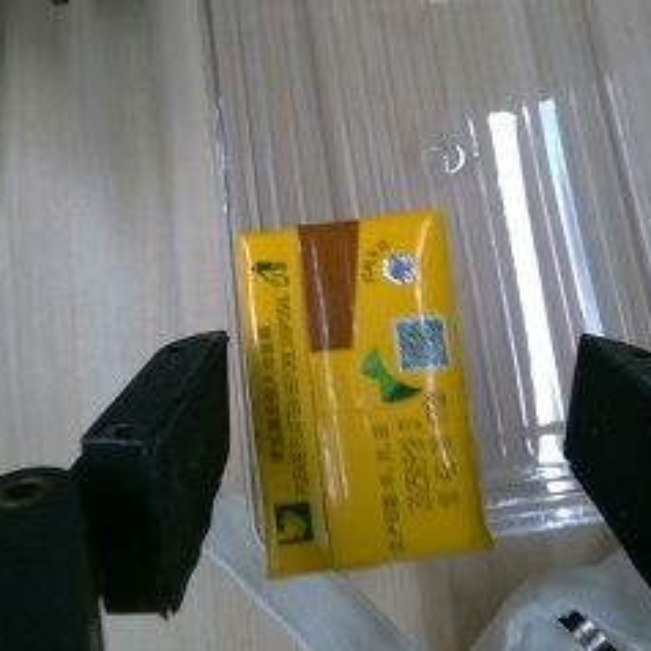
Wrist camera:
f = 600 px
The overall length of the yellow packet @ (367, 477) works out to 6 cm.
A gripper closing on the yellow packet @ (367, 477) needs an opening of about 4 cm.
Looking through the camera, the yellow packet @ (367, 477) is about 10 cm away.
